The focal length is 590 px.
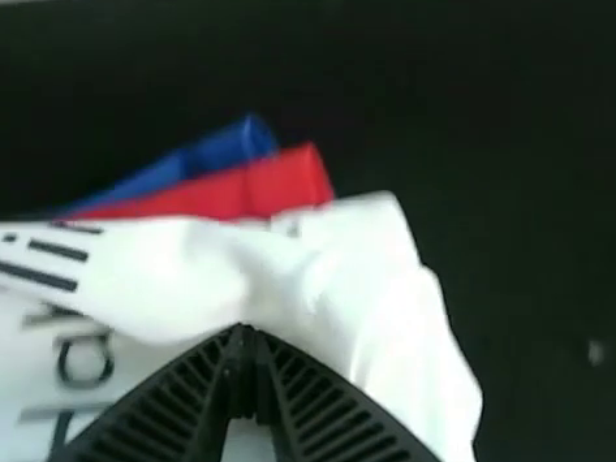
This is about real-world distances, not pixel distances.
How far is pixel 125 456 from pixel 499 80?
0.269 m

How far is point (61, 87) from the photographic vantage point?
0.255 m

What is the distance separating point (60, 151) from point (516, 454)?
21.3cm

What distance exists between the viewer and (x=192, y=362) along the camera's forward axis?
0.117 m

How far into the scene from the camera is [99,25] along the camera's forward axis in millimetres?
273

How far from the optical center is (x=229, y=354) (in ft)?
0.395

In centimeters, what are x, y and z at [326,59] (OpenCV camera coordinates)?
(0.9, -8.3, 28.7)

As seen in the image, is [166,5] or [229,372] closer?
[229,372]

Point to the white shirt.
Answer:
(308, 279)

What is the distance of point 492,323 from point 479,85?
124mm

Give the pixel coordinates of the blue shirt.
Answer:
[196, 162]

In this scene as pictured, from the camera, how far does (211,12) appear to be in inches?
11.35

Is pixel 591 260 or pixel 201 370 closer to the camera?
pixel 201 370

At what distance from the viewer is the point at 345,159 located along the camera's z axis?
262mm

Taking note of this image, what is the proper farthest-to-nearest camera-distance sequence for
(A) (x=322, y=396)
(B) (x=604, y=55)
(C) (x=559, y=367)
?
(B) (x=604, y=55) → (C) (x=559, y=367) → (A) (x=322, y=396)

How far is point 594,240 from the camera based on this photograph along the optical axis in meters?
0.266

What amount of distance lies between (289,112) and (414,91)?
0.208 ft

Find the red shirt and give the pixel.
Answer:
[268,184]

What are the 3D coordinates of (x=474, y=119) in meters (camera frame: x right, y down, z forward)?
(0.080, -0.053, 0.286)

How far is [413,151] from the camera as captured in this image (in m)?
0.270
